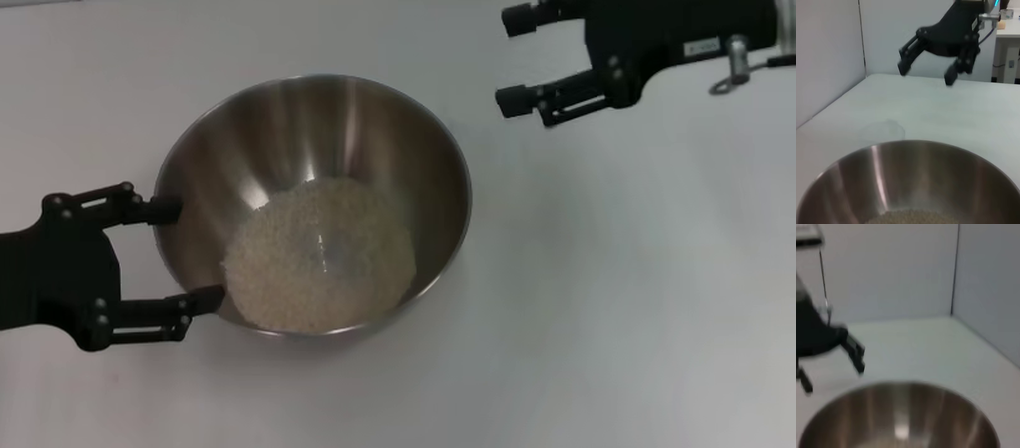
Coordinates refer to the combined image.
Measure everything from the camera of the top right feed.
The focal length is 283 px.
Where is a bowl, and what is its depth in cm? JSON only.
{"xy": [916, 177], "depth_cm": 37.7}
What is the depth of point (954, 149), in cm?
35.2
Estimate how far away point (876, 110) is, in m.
0.660
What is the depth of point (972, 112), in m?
0.629
